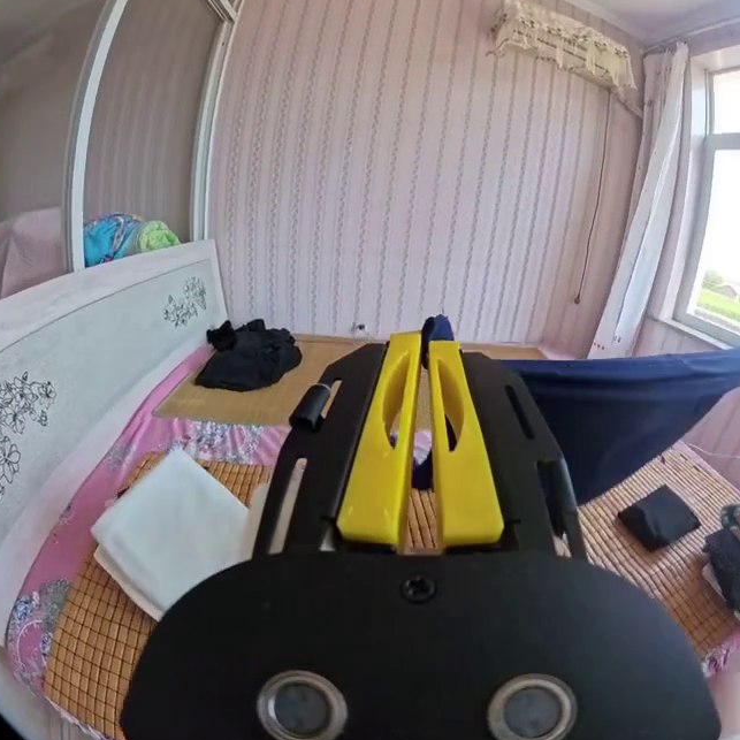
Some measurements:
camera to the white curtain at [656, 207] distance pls Approximately 155.9 centimetres.
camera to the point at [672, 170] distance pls Approximately 139.6 centimetres.
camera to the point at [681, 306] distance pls Approximately 174.1 centimetres.
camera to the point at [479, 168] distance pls Approximately 179.7 centimetres.
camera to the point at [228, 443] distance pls Approximately 121.8 centimetres.
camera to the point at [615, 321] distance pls Approximately 206.7 centimetres.
